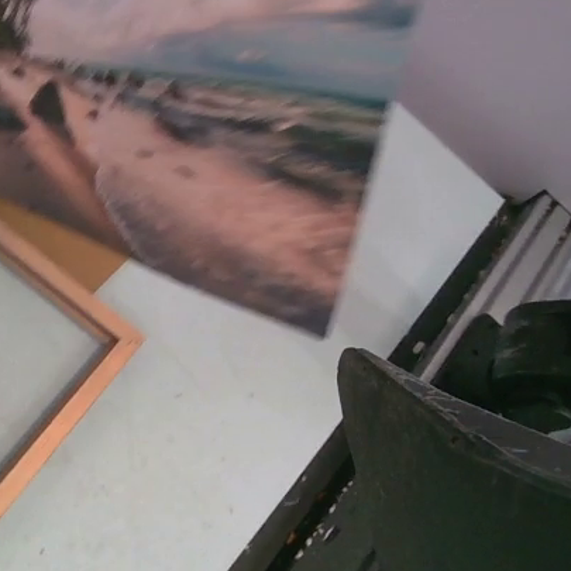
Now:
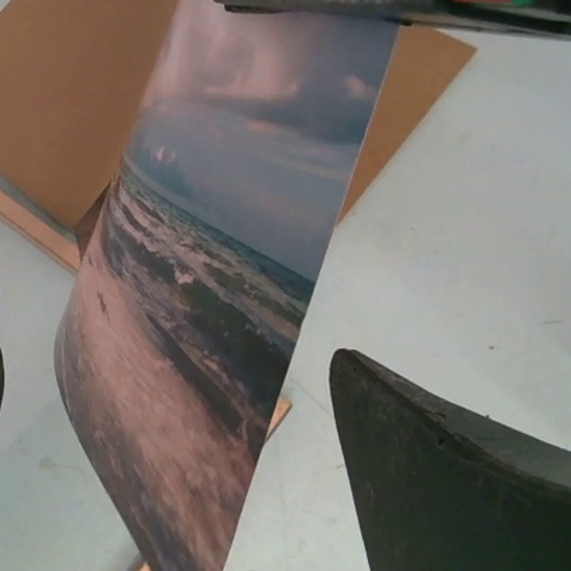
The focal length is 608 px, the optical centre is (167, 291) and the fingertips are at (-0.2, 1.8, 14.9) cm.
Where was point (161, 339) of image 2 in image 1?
[263, 171]
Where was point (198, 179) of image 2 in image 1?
[289, 63]
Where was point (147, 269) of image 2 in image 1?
[243, 131]
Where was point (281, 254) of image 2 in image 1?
[366, 92]
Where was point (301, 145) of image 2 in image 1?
[372, 31]
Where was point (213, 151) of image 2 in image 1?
[302, 44]
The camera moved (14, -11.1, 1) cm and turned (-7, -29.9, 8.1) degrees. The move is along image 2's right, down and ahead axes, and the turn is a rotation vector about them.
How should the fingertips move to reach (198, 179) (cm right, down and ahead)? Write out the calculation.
In image 1: (289, 63)
Lens distortion: small
With the camera's turn undone = (289, 63) rotated by (7, 29.9, -8.1) degrees = (665, -161)
Shift in x = 665 - 198 = 467 px
Pixels from centre = 665 - 167 = 498 px
Depth = (focal length × move right - pixels from centre × move ahead) / shift = (608 × 14 - 498 × 1) / 467 = (8512 - 498) / 467 = 8014 / 467 = 17.2 cm
Right of the camera = (x - centre x) × depth / focal length = (198 - 167) × 17.2 / 608 = 0.9 cm
Down from the camera = (y - centre y) × depth / focal length = (179 - 291) × 17.2 / 608 = -3.2 cm
Offset = (right, down, depth) - fingertips = (0.9, -3.2, 17.2) - (-0.2, 1.8, 14.9) = (1.1, -5.0, 2.3) cm
Would the fingertips close on that exact spot? no
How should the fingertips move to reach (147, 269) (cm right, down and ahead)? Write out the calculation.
In image 1: (243, 131)
Lens distortion: small
With the camera's turn undone = (243, 131) rotated by (7, 29.9, -8.1) degrees = (599, -41)
Shift in x = 599 - 147 = 452 px
Pixels from centre = 599 - 167 = 432 px
Depth = (focal length × move right - pixels from centre × move ahead) / shift = (608 × 14 - 432 × 1) / 452 = (8512 - 432) / 452 = 8080 / 452 = 17.9 cm
Right of the camera = (x - centre x) × depth / focal length = (147 - 167) × 17.9 / 608 = -0.6 cm
Down from the camera = (y - centre y) × depth / focal length = (269 - 291) × 17.9 / 608 = -0.6 cm
Offset = (right, down, depth) - fingertips = (-0.6, -0.6, 17.9) - (-0.2, 1.8, 14.9) = (-0.4, -2.4, 3.0) cm
Would the fingertips close on that exact spot? no
